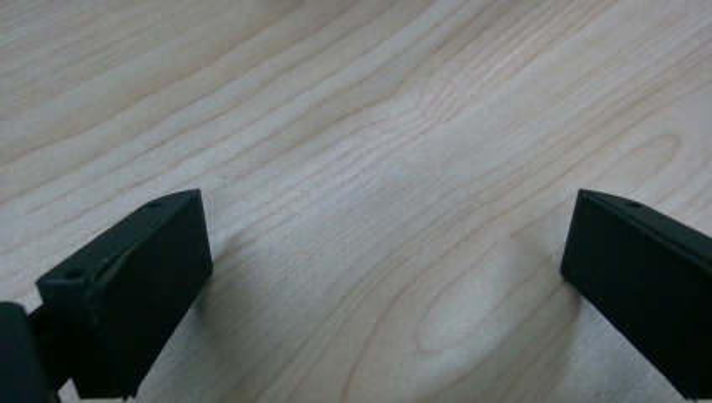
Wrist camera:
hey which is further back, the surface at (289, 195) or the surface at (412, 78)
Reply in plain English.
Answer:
My answer is the surface at (412, 78).
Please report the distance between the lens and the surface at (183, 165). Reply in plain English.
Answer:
The depth is 14.0 centimetres.
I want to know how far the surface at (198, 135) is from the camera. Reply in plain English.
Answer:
Roughly 14.5 centimetres from the viewpoint.
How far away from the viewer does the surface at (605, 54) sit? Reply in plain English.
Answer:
Estimated at 15.9 centimetres.
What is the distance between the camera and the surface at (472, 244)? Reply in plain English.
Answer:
About 13.0 centimetres.
